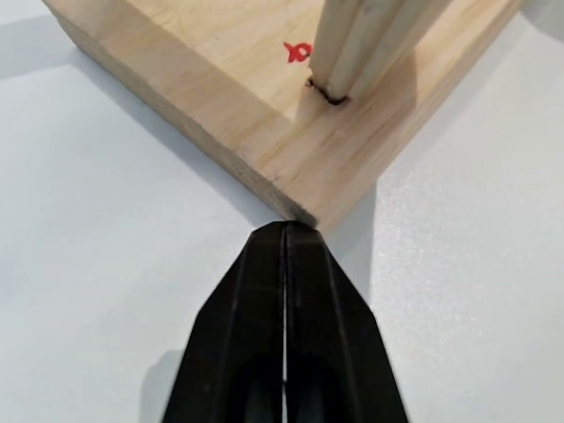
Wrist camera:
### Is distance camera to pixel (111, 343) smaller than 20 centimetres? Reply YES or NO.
YES.

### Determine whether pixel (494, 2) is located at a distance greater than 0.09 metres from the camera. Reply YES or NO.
YES.

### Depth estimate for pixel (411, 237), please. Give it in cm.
11.3

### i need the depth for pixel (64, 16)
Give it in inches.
5.0

